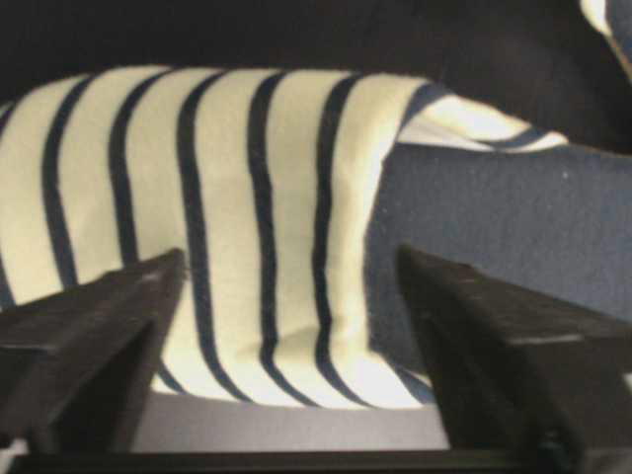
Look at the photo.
The distance between the lens and point column 524, row 70 is 188 millimeters.
The distance between the lens and point column 551, row 102 is 190 millimeters.
The distance between the lens and point column 625, row 140 is 190 millimeters.
The actual distance between point column 625, row 140 and point column 524, row 70 is close to 38 millimeters.
